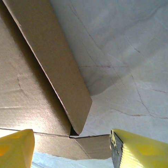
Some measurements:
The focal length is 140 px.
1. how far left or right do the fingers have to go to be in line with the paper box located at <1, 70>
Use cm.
Left by 4.8 centimetres.
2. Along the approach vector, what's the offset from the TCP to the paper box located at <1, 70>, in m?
0.021 metres.
